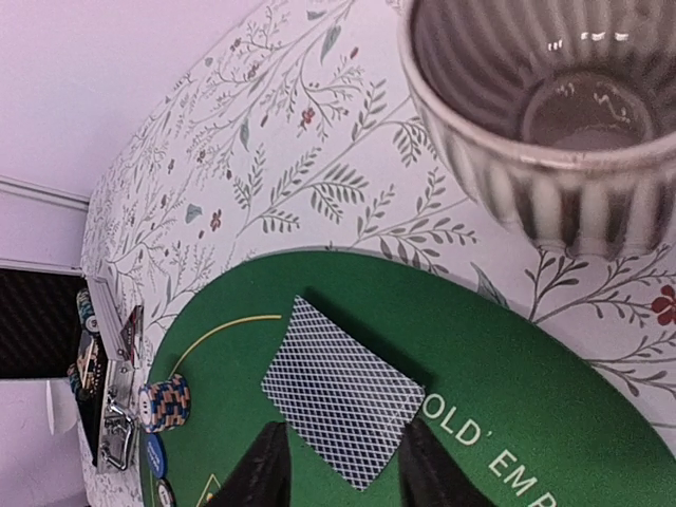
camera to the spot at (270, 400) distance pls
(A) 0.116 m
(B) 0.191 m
(B)
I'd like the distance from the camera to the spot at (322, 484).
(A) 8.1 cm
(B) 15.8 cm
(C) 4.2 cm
(B)
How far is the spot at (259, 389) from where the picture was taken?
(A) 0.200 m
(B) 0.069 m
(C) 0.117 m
(A)
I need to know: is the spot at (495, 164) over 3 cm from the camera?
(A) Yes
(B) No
(A)
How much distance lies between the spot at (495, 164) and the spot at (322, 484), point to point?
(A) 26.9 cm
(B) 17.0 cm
(B)
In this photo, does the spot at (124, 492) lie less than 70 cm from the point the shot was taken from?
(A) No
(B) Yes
(B)
